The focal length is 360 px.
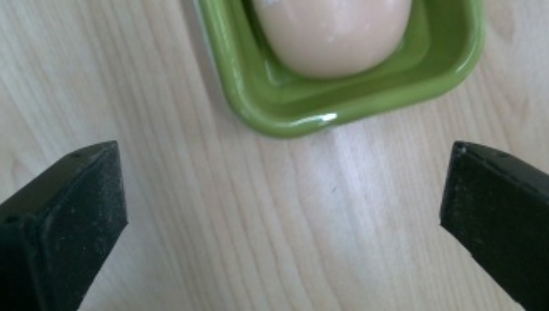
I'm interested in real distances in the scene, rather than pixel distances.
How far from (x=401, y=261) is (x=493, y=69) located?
97mm

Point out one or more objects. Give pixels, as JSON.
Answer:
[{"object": "soap dish", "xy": [277, 104]}]

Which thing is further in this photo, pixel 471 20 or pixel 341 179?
pixel 341 179

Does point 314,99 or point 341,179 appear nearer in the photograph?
point 314,99

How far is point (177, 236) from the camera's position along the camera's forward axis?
0.163 m

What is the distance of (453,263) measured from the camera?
0.575ft

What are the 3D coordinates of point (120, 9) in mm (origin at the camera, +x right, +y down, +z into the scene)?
(-61, -58, 141)

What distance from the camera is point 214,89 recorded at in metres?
0.149

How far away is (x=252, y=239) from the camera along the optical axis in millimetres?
168

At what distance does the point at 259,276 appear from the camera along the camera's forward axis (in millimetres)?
172

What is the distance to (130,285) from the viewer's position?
0.166 metres

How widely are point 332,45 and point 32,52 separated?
0.389 ft

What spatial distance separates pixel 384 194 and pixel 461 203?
8.4 centimetres

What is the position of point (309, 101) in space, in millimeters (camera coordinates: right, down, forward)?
(12, -19, 126)

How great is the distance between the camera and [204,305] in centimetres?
17.2

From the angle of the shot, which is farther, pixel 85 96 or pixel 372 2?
pixel 85 96

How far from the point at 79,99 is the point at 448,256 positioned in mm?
180

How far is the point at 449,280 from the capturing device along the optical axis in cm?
17.7
